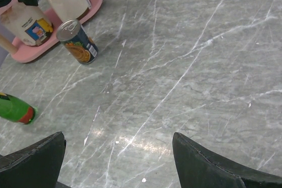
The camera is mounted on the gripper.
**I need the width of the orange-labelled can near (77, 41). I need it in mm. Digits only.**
67

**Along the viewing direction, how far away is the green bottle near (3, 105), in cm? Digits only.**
50.7

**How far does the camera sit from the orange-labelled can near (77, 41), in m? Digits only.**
0.518

